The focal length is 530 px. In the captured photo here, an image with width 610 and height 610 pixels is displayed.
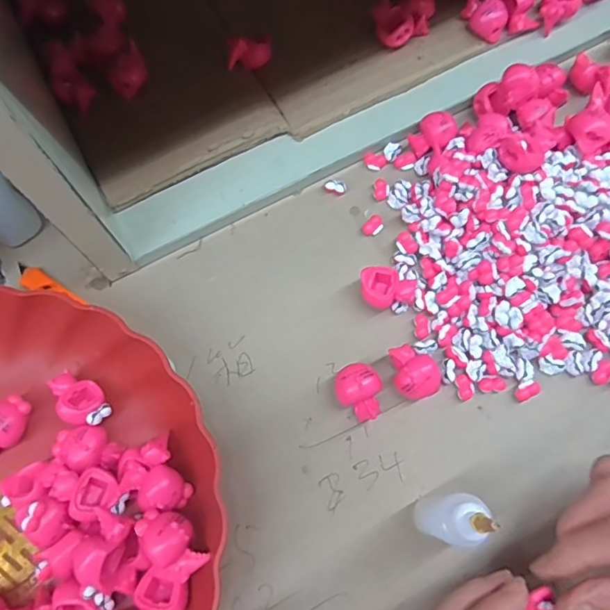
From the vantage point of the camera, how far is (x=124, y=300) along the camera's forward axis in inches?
13.31

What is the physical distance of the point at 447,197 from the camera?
0.330 metres

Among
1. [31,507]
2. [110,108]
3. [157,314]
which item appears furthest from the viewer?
[110,108]

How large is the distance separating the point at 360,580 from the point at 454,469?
0.257ft

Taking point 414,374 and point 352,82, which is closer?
point 414,374

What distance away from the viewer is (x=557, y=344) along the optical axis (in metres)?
0.311

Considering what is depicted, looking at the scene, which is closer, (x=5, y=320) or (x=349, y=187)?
(x=5, y=320)

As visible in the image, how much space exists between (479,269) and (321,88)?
0.171m

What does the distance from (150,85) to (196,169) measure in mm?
82

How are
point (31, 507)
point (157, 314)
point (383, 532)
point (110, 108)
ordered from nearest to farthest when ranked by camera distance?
point (31, 507)
point (383, 532)
point (157, 314)
point (110, 108)

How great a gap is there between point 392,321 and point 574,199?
131 millimetres

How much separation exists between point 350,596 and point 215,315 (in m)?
0.176

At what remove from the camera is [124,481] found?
0.884 ft

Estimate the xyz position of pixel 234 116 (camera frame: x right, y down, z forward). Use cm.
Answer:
(-4.8, -12.9, 36.2)

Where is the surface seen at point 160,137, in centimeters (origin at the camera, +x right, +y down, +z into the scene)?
(-10.0, -11.5, 36.4)

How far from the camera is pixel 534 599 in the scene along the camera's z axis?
225 mm

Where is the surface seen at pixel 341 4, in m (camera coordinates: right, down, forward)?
(0.027, -0.220, 0.387)

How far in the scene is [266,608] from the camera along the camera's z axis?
0.905ft

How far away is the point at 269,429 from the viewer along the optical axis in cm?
30.9

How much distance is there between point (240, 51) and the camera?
357 millimetres

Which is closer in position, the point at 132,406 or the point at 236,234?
the point at 132,406

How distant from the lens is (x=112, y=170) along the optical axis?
1.161 feet

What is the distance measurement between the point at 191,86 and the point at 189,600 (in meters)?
0.324
